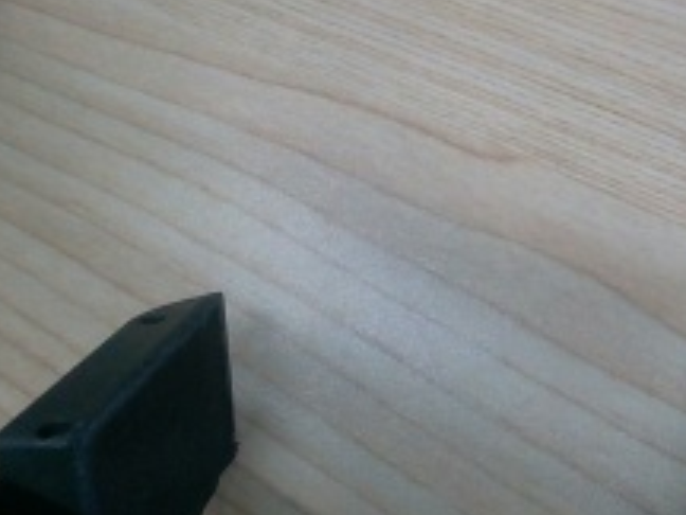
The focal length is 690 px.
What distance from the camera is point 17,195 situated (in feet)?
0.43

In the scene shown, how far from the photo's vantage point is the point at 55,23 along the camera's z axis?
0.16 metres

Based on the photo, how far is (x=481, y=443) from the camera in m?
0.10

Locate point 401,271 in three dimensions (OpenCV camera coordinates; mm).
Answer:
(10, 2, 114)

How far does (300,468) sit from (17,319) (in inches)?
2.11

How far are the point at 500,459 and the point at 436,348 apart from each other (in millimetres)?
20

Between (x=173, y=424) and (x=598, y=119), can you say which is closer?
(x=173, y=424)

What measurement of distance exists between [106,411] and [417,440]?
0.155 feet

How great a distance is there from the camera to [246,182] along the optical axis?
0.13 meters

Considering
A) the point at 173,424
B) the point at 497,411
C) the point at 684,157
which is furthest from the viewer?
the point at 684,157

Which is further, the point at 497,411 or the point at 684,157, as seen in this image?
the point at 684,157

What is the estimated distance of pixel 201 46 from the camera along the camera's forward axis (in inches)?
5.81

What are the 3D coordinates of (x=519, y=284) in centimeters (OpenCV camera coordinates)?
(2.9, 0.4, 11.0)

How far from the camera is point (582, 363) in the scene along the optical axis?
102mm

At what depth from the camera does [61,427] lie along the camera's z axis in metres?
0.07

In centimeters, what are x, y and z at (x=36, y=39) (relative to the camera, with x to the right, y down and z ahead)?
(-6.2, -4.4, 15.4)

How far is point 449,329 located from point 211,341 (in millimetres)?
38

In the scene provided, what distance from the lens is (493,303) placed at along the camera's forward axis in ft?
0.36

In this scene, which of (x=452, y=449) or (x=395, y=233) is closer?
(x=452, y=449)

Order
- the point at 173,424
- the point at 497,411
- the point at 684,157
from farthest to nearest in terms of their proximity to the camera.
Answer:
the point at 684,157 > the point at 497,411 > the point at 173,424

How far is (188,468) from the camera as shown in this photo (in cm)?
8.1

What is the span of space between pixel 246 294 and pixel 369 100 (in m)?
0.05
